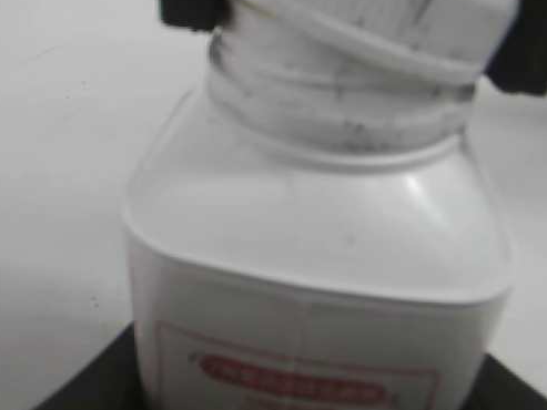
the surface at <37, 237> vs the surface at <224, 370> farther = the surface at <37, 237>
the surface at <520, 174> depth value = 28.3 centimetres
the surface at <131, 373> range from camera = 9.0 centimetres
